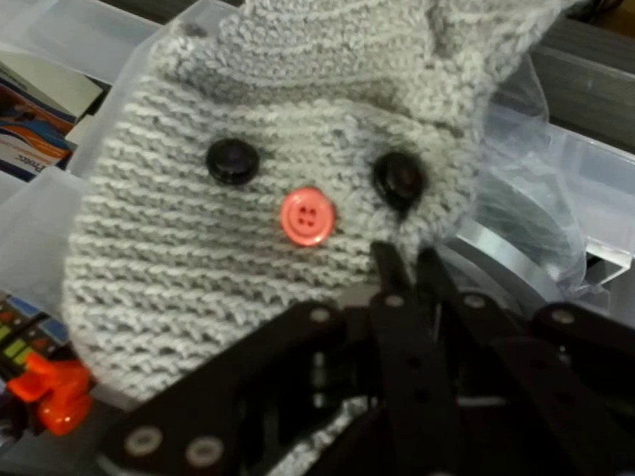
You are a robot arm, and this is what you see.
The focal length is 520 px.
Input: width of the dark button at (234, 159), in m? Return JSON.
Output: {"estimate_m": 0.017}
Input: depth of the dark button at (234, 159)
Use m. Return JSON.
Output: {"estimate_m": 0.168}
Input: Work out how far the gray knit is from the camera's viewpoint. Use m. Return JSON.
Output: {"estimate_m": 0.174}
